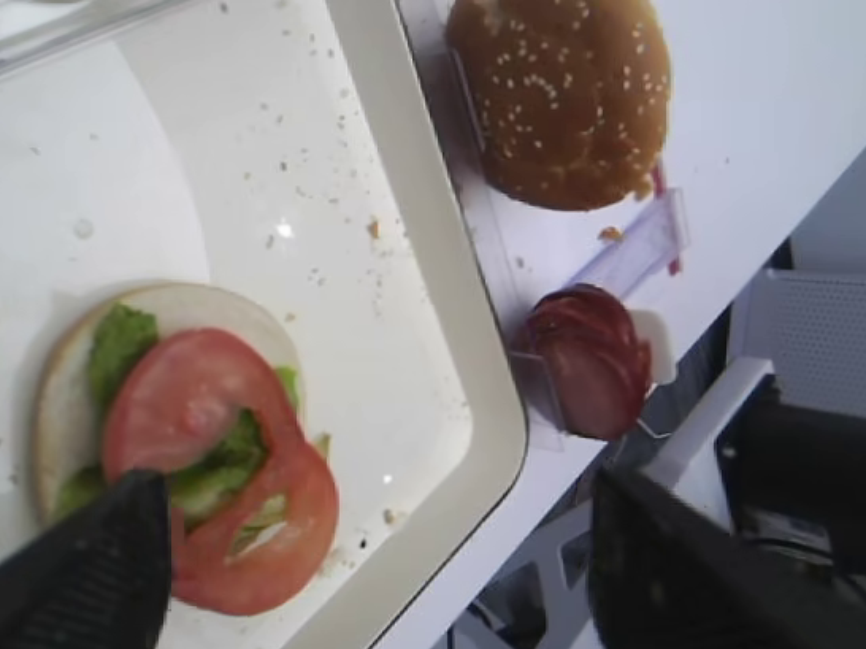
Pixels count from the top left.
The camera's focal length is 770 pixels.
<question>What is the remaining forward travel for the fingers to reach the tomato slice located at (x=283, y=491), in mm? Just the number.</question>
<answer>105</answer>
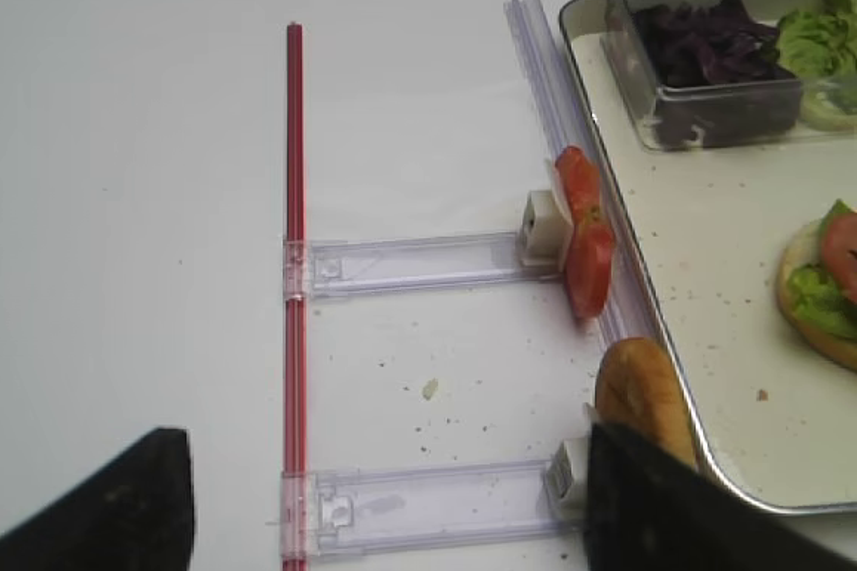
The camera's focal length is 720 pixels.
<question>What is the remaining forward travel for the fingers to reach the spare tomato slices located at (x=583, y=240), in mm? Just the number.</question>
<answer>241</answer>
